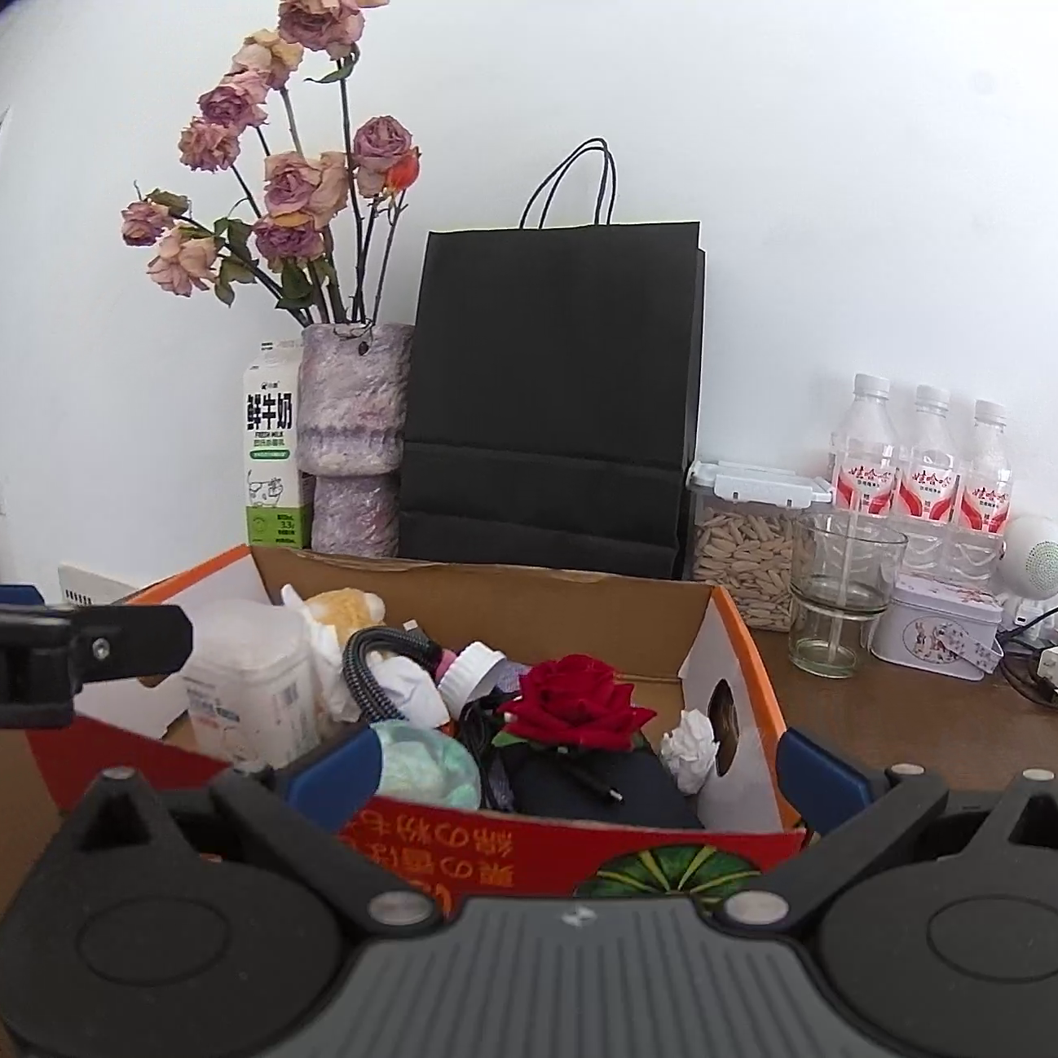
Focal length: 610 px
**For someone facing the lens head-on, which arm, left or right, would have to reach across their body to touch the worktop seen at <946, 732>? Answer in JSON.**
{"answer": "right"}

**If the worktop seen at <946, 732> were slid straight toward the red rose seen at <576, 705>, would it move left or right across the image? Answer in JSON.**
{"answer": "left"}

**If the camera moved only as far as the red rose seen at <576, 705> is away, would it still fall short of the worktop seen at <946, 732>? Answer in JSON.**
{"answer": "yes"}

